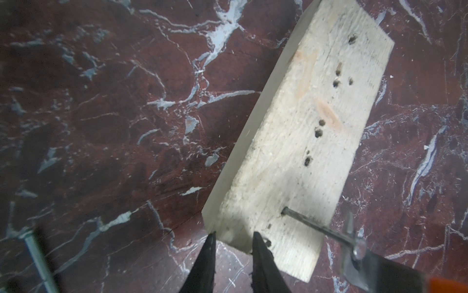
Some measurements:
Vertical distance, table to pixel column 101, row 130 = 0.0 cm
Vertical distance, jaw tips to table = 4.2 cm
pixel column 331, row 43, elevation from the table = 4.0 cm
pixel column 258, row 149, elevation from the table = 4.0 cm
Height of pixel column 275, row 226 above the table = 4.0 cm
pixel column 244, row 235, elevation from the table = 4.0 cm
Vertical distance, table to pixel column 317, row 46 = 4.0 cm
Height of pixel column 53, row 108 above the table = 0.0 cm
